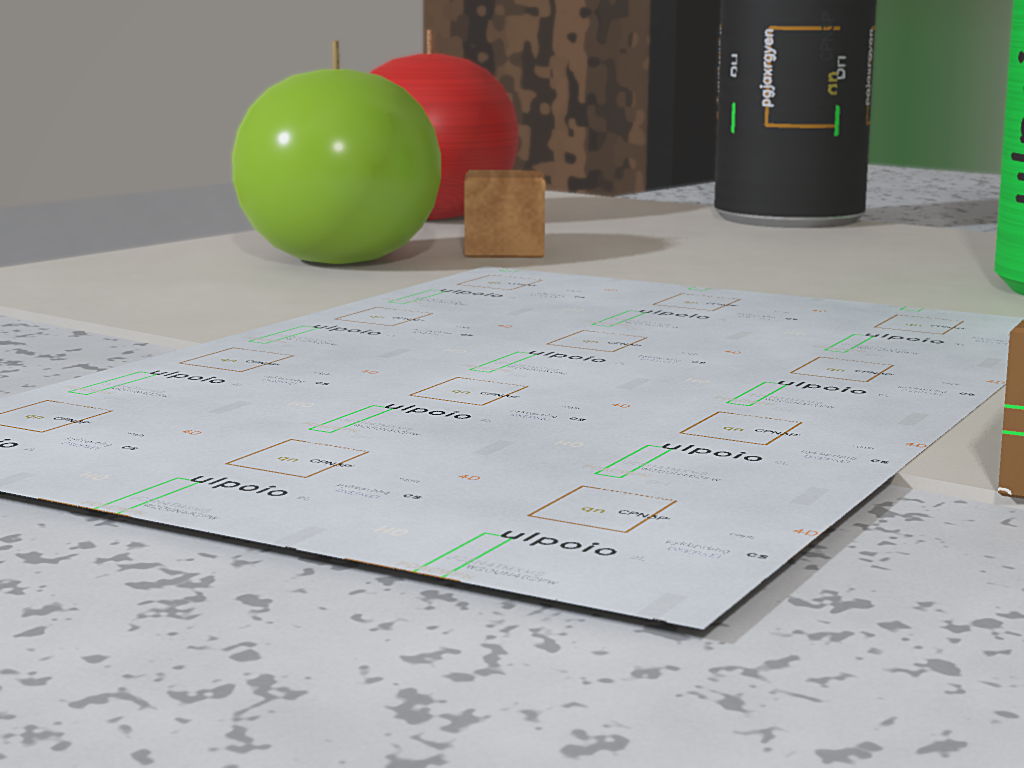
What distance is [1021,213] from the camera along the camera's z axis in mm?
565

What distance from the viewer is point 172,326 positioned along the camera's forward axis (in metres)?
0.514

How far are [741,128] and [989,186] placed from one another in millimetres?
245

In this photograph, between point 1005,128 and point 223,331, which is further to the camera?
point 1005,128

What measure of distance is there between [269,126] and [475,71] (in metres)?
0.153

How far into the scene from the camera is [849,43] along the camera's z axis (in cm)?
71.8

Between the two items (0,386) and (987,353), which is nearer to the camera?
(0,386)

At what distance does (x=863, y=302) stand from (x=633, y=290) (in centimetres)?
7.6

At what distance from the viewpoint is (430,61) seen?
72.5cm

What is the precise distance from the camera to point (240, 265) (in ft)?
2.055

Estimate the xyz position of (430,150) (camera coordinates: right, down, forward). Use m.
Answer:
(-0.029, -0.083, 0.614)

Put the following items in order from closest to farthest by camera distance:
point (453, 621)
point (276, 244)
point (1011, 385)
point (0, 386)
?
1. point (453, 621)
2. point (1011, 385)
3. point (0, 386)
4. point (276, 244)

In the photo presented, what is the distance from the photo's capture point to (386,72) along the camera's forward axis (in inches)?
28.54

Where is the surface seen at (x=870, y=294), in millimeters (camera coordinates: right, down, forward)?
(120, -30, 577)

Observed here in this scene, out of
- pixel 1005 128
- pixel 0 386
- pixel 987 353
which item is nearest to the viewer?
pixel 0 386

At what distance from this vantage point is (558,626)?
0.284 meters

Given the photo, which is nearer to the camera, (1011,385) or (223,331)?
(1011,385)

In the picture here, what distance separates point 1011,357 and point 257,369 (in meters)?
0.202

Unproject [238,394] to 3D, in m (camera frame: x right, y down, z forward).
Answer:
(-0.068, 0.003, 0.429)

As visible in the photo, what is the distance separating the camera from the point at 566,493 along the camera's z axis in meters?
0.347

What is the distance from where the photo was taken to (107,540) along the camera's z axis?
32.6cm

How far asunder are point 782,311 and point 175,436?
0.226m

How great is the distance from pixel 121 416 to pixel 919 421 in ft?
0.617
